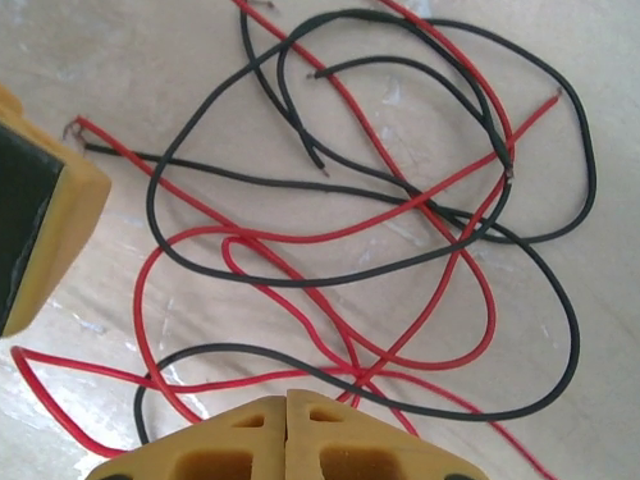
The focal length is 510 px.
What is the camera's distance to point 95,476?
62 millimetres

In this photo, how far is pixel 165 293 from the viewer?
0.210 meters

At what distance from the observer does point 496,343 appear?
23.6 centimetres

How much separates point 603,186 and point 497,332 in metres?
0.089

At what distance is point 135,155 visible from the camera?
20.8cm

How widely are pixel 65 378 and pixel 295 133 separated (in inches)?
5.61

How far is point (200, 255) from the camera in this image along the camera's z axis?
0.214 metres

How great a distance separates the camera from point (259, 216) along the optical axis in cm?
22.0

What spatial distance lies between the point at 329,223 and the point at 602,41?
16.6 cm

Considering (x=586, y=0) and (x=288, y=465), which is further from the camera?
(x=586, y=0)

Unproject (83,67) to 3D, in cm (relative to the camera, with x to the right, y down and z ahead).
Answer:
(-10.2, -7.5, 20.9)

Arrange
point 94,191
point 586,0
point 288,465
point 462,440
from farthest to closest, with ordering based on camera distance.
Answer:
point 586,0, point 462,440, point 94,191, point 288,465

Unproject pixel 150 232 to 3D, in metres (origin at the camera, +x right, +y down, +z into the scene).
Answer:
(-0.072, -0.003, 0.211)

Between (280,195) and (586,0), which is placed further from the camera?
(586,0)

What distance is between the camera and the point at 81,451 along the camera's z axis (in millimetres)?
200

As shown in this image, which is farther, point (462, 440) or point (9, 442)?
point (462, 440)

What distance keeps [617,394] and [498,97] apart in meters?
0.151

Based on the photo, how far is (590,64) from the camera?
254 mm

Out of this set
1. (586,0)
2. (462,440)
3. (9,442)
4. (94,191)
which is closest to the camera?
(94,191)

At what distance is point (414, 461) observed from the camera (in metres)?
0.068

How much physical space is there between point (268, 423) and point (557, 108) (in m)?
0.230

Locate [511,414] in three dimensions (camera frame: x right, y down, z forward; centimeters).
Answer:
(8.6, 7.9, 23.5)

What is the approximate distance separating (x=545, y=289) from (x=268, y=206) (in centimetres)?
13.5
